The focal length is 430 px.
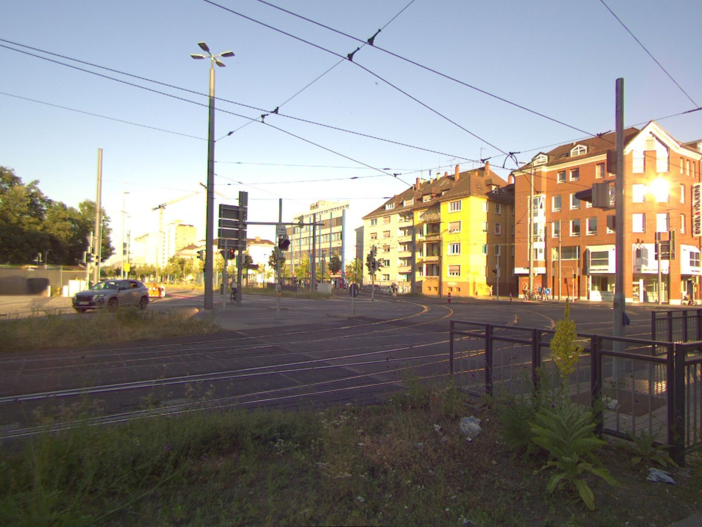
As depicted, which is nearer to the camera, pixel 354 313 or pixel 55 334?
pixel 55 334

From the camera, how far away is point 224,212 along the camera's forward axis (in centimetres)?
2738

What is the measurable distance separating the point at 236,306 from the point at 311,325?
9.87m

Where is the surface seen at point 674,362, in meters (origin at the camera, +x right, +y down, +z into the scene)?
(5.99, 1.76, 8.06)

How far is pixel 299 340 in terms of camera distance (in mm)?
9966

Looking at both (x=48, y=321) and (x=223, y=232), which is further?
(x=223, y=232)

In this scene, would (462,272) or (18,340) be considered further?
(462,272)

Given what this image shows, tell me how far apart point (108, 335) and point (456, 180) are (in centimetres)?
6615

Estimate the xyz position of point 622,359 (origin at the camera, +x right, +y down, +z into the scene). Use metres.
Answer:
(5.15, 1.76, 8.24)

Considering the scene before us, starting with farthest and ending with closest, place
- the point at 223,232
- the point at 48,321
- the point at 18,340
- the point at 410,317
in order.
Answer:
the point at 223,232
the point at 410,317
the point at 48,321
the point at 18,340

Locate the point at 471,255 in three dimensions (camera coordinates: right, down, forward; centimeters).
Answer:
(1846, -117, 6636)

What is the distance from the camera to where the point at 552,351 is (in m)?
9.28

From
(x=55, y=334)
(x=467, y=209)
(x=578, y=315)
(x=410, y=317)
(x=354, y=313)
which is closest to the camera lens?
(x=55, y=334)

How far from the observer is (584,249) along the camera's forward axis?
53365 millimetres

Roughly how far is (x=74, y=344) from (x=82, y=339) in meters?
0.89

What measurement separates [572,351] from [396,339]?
382 centimetres

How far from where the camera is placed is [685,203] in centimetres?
5042

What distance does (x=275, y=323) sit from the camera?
1360 centimetres

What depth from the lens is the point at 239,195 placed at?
27916 millimetres

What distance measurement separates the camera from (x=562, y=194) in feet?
182

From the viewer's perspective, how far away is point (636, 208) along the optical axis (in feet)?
163

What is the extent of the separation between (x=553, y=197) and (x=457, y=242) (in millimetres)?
14976

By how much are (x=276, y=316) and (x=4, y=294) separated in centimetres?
2829
